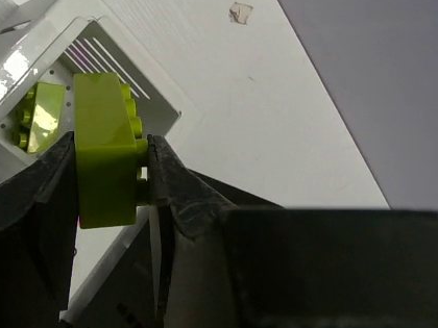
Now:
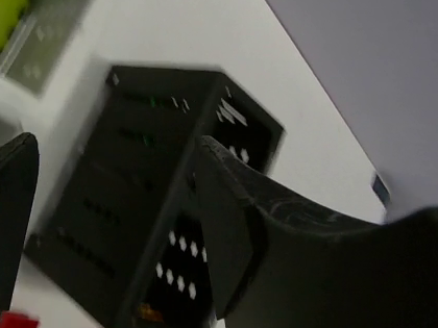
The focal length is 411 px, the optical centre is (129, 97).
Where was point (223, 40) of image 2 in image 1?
[290, 149]
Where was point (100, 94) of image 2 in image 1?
hidden
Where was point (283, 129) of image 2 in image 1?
hidden
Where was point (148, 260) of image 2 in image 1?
out of view
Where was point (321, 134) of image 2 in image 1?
hidden
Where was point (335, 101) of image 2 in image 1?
hidden
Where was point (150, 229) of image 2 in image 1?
out of view
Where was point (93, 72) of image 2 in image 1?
hidden
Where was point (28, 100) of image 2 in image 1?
hidden
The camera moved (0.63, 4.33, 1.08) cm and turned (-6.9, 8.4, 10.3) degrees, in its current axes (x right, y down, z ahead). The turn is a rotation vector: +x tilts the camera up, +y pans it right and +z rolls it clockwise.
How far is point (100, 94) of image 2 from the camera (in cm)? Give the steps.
Match in image 1: hidden, so can't triangulate
Depth by eye: about 38.6 cm
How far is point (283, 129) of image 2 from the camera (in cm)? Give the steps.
Match in image 1: hidden, so can't triangulate
Depth by eye: about 34.5 cm
